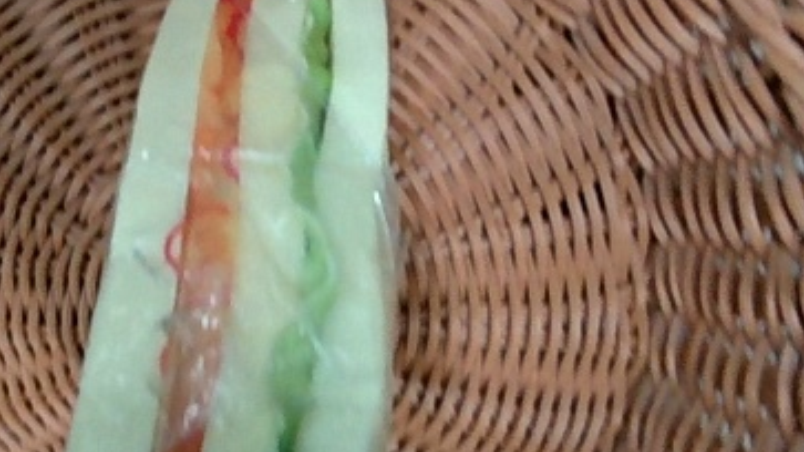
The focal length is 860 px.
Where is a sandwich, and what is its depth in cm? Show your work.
Location: (242, 348)
Edge pixels: (97, 303), (392, 350)
Size in the image = √((392 − 97)² + (350 − 303)²) = 299 px
True size ≈ 4.9 cm
Distance from the camera = focal length × true size / size in the image = 860 × 4.9 / 299 = 14.1 cm
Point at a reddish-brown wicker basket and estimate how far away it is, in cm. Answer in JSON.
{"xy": [630, 171], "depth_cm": 20.4}
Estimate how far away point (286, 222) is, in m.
0.147
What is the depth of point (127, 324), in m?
0.136
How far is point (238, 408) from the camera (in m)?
0.125
